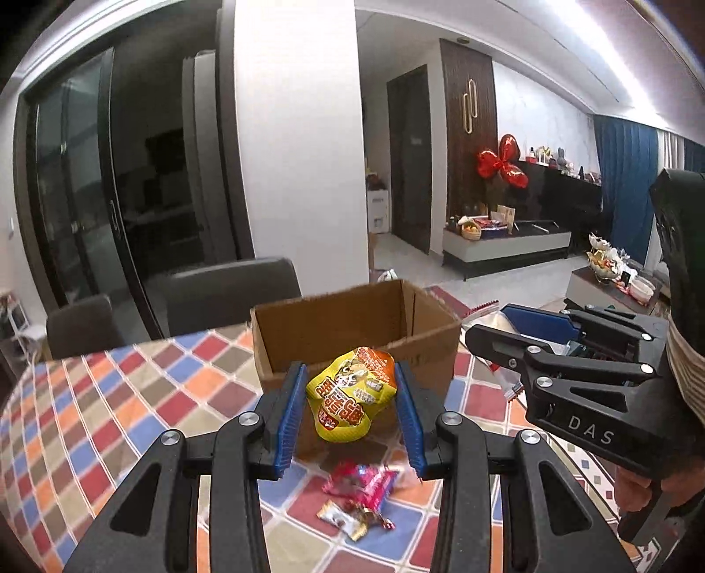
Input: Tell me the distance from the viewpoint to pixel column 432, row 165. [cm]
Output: 236.3 centimetres, roughly.
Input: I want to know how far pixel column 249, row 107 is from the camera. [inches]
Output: It's roughly 36.4 inches from the lens.
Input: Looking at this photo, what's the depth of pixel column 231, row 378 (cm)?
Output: Close to 43.9 centimetres.
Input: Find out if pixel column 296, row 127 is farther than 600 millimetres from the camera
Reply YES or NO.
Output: YES
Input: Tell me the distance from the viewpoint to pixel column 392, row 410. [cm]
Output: Approximately 31.9 centimetres.
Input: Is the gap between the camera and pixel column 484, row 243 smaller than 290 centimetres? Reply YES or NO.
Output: YES
